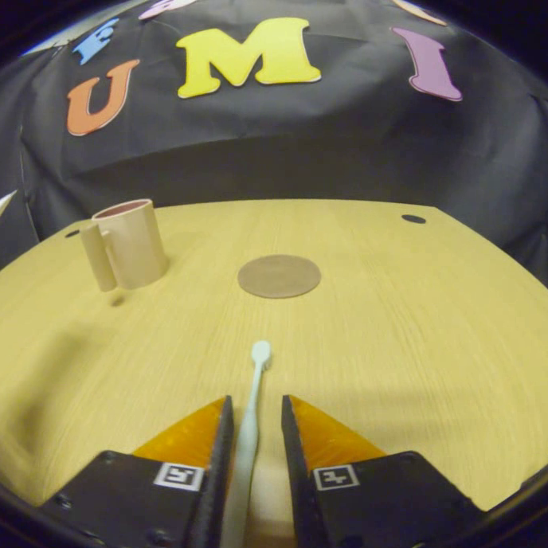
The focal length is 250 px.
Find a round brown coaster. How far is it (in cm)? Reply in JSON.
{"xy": [275, 275], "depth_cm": 29.6}
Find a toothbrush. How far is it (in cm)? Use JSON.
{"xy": [244, 477], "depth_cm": 10.2}
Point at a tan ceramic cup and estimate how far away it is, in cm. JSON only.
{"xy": [123, 246], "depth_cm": 25.9}
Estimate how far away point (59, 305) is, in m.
0.268
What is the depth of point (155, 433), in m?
0.133
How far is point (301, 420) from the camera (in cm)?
10.7
